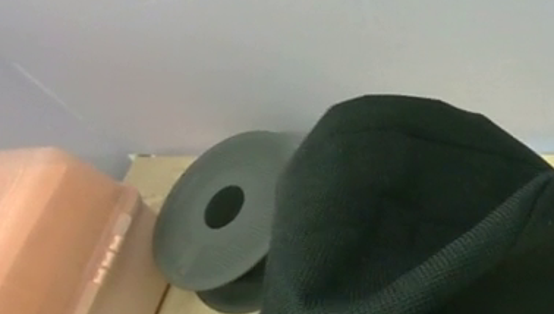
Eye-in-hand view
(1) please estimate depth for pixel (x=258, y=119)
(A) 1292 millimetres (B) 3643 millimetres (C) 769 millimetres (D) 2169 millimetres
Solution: C
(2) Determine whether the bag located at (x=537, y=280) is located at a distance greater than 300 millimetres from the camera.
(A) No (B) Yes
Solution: A
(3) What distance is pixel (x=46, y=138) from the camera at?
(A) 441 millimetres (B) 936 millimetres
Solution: B
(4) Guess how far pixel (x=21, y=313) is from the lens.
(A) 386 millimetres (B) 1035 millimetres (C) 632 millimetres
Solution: C
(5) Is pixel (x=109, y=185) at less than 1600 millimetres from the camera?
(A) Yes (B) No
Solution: A
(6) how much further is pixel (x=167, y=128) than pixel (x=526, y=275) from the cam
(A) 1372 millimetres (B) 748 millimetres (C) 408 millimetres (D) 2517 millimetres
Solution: B
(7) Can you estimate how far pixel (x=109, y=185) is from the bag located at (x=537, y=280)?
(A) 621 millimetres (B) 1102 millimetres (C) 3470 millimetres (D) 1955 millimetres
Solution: A
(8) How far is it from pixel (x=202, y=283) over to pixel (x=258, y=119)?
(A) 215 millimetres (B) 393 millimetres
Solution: A
